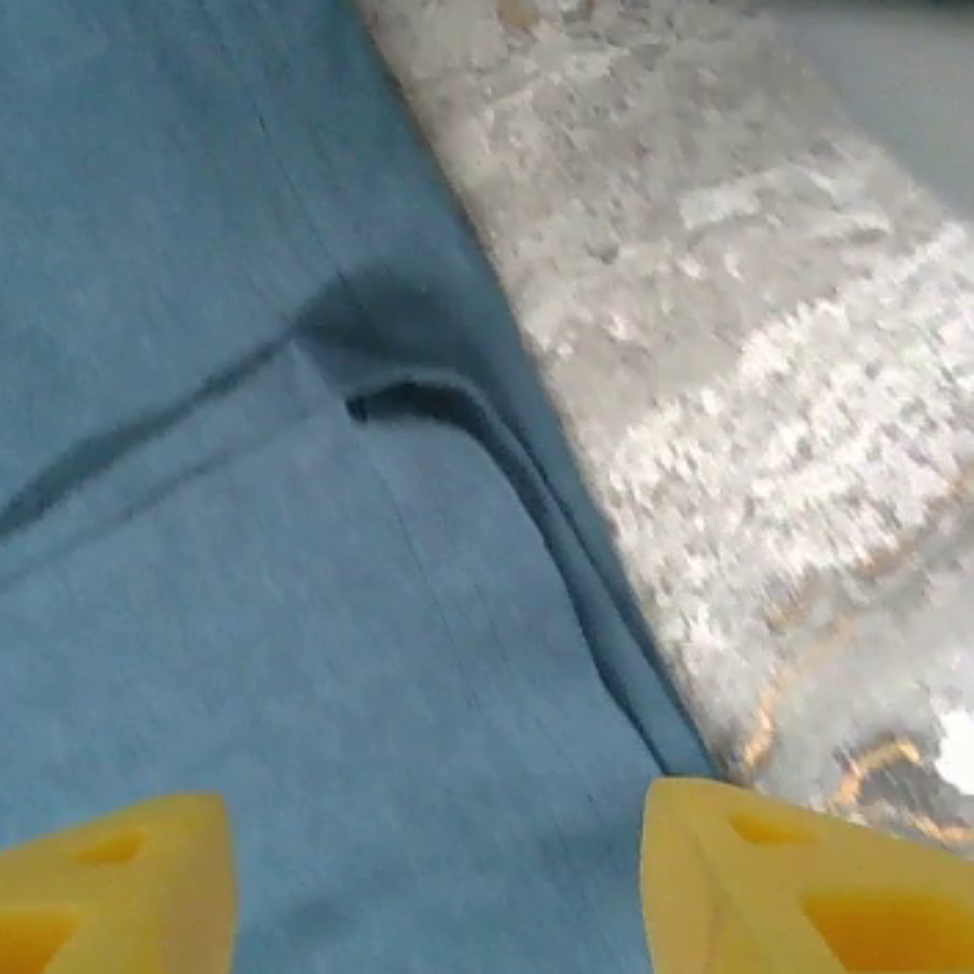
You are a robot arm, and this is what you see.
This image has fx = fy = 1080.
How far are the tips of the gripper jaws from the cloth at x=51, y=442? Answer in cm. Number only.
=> 9.8
